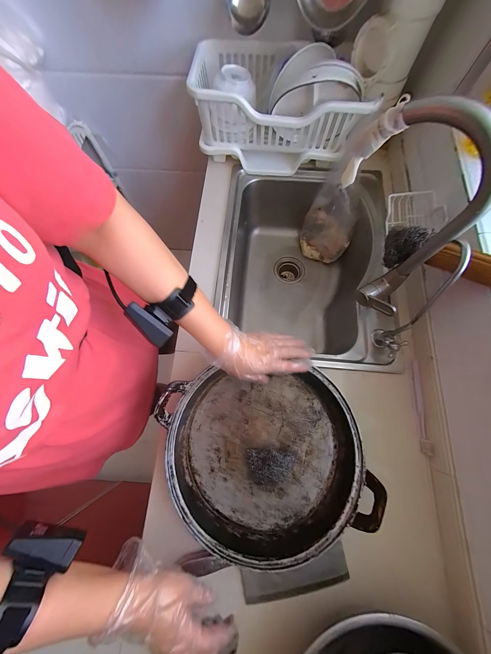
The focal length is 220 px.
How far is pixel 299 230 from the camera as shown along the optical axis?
0.798 m

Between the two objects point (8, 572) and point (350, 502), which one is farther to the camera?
point (350, 502)

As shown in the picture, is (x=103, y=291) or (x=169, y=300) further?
(x=103, y=291)

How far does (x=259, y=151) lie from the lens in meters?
0.622

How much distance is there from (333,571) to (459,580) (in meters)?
0.194

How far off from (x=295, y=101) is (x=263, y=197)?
0.225 m

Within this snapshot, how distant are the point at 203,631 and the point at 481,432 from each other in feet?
1.897

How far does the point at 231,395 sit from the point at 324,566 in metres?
0.333

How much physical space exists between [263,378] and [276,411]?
88 mm

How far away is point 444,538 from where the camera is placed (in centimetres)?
39.9

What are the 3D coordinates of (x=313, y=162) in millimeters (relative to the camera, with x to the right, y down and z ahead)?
(192, -462, 630)

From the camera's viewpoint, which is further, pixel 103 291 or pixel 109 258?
pixel 103 291

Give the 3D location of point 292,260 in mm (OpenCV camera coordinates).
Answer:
(171, -243, 811)

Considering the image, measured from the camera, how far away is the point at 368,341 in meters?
0.526

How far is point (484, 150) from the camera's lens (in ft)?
0.819

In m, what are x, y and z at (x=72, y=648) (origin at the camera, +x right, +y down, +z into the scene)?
(-0.315, 0.586, 0.407)

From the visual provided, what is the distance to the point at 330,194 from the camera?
663 millimetres

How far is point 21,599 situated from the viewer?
229 millimetres

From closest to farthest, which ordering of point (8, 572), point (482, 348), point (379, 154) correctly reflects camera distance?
point (8, 572), point (482, 348), point (379, 154)

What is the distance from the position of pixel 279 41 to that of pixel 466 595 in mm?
1179

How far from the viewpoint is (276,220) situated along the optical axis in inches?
30.14

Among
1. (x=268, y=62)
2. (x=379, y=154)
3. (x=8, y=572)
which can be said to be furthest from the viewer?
(x=379, y=154)

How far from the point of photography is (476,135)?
9.53 inches
